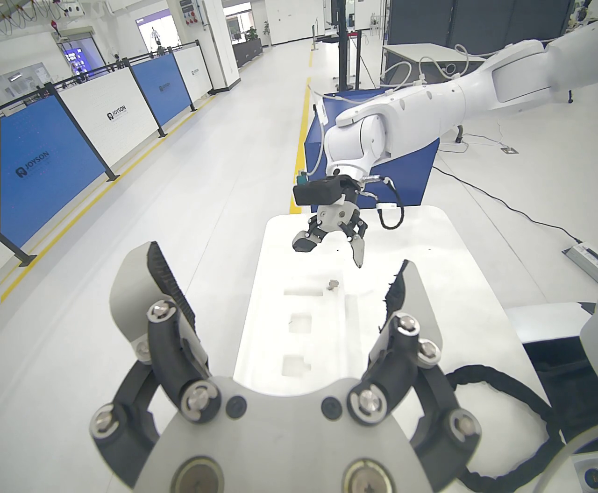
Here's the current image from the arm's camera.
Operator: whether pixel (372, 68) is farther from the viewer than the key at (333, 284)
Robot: yep
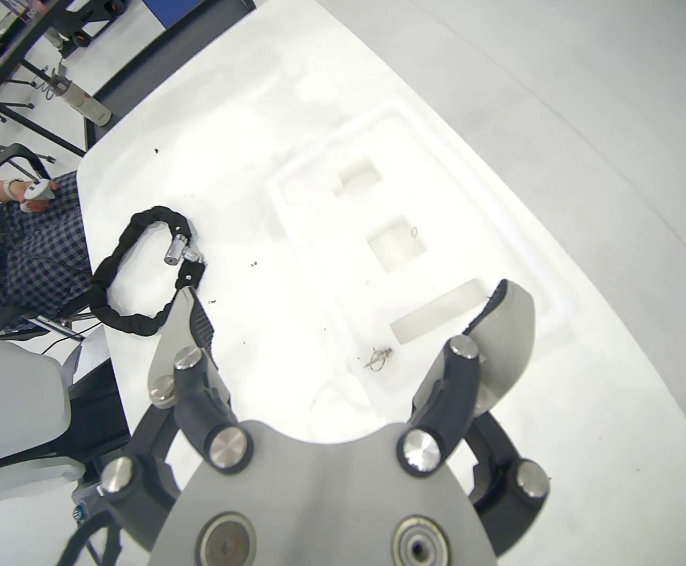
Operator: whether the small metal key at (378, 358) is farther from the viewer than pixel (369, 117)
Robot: nope
